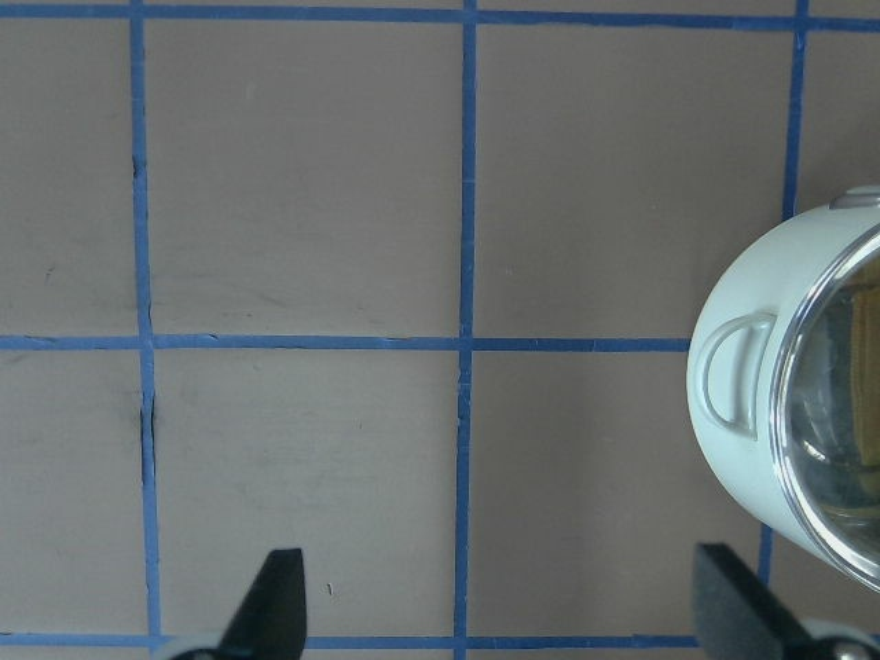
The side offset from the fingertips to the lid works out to 262 millimeters right.
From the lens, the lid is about 455 millimeters away.
